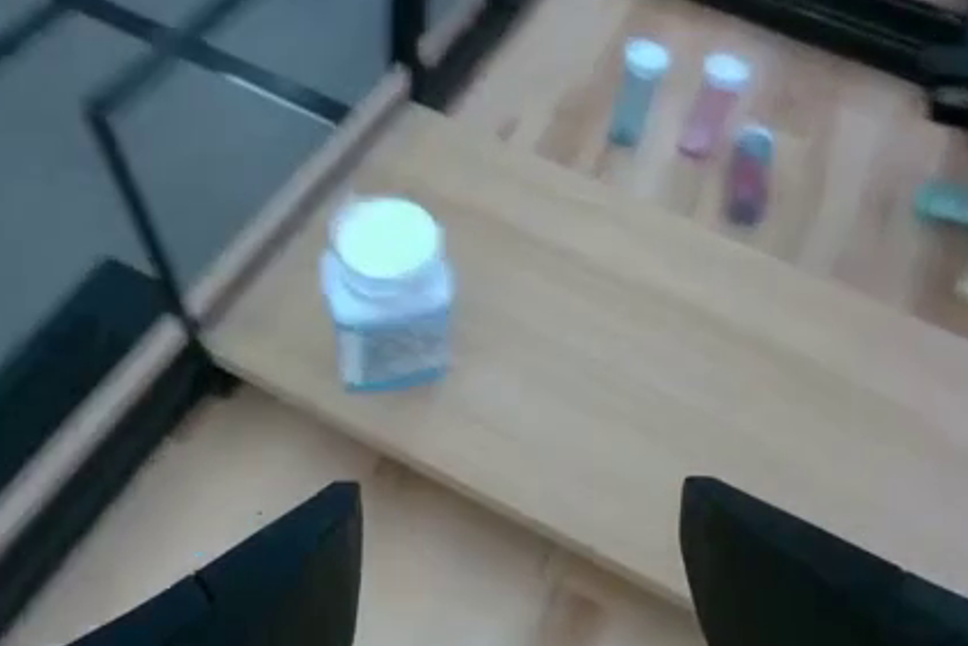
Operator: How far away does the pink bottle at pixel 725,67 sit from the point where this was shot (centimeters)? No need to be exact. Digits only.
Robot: 44
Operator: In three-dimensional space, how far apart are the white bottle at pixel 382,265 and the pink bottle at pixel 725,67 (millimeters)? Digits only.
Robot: 298
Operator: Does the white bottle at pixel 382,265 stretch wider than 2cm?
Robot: yep
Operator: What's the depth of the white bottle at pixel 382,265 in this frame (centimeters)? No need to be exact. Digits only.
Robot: 27
